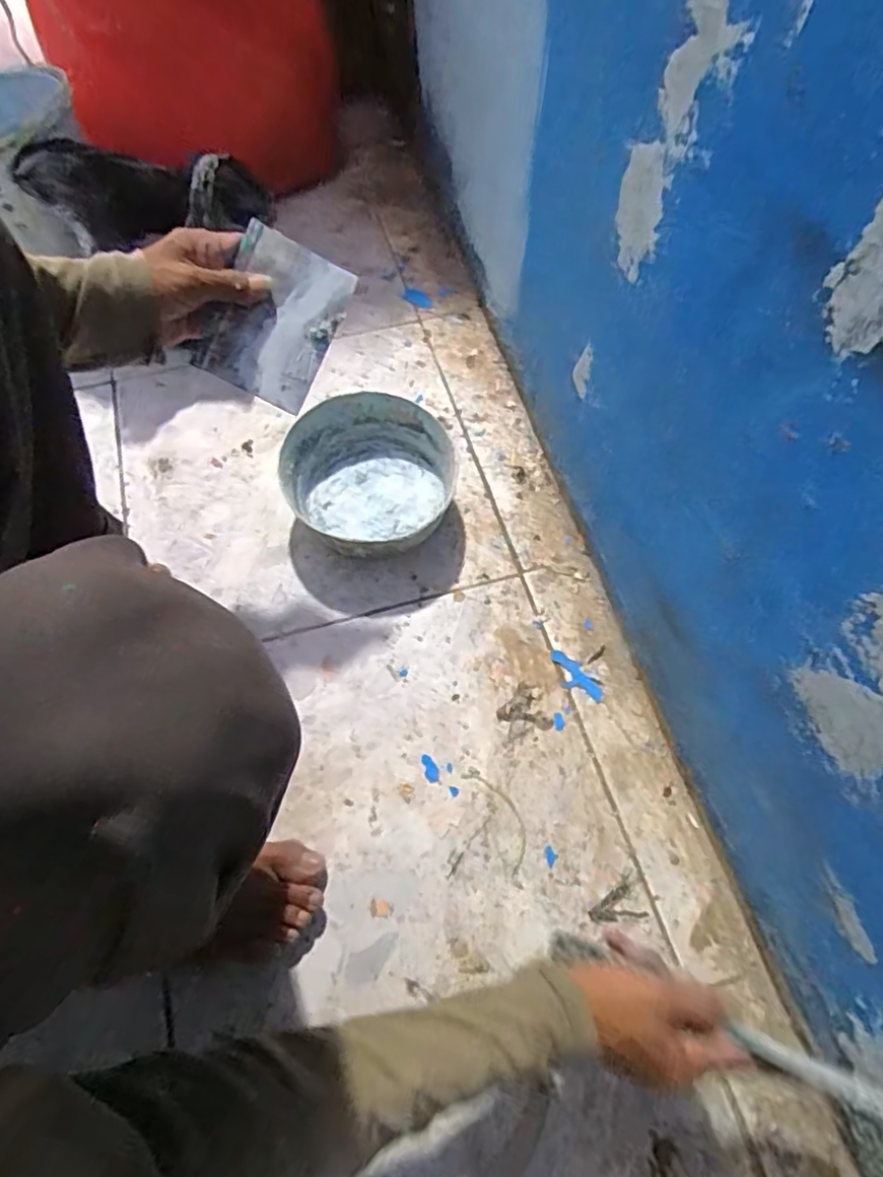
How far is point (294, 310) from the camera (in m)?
0.495
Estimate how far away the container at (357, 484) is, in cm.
68.3
